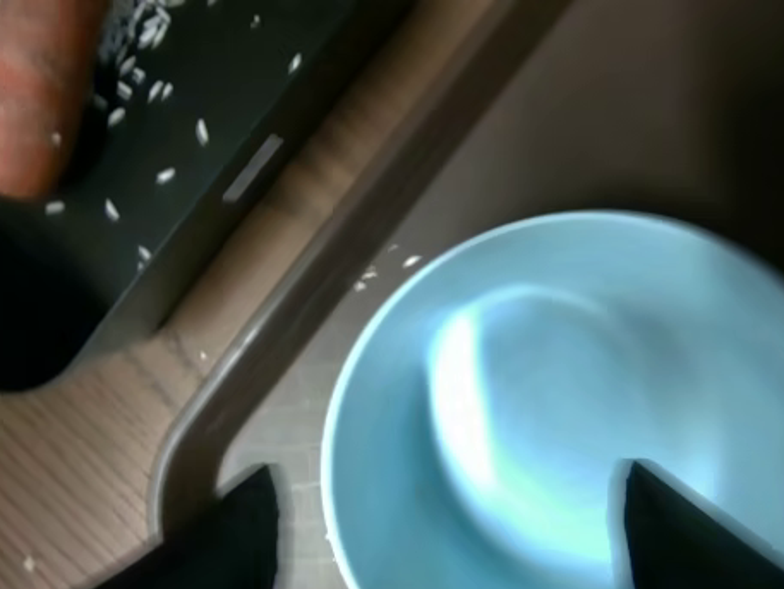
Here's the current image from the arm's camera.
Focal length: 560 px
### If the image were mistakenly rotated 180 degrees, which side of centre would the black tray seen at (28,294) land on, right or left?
right

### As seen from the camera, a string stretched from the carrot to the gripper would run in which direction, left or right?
right

